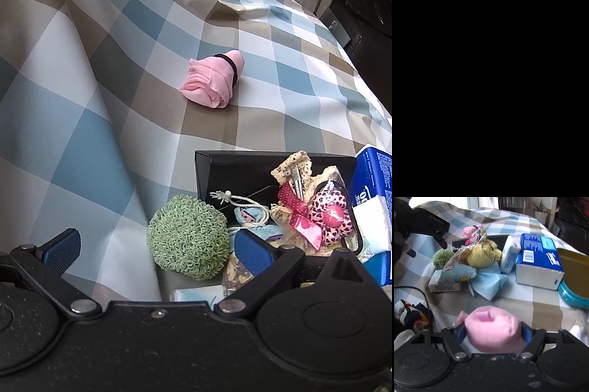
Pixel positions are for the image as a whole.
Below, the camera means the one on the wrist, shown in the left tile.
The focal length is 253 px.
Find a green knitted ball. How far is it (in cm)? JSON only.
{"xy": [187, 236], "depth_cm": 16.3}
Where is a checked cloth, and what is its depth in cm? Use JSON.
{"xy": [27, 93], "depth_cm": 16.1}
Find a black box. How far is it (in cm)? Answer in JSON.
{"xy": [238, 168], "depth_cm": 19.4}
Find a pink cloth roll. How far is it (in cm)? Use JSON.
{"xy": [212, 79], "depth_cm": 25.3}
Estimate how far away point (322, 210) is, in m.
0.145
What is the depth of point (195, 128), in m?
0.273
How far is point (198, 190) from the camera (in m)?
0.236
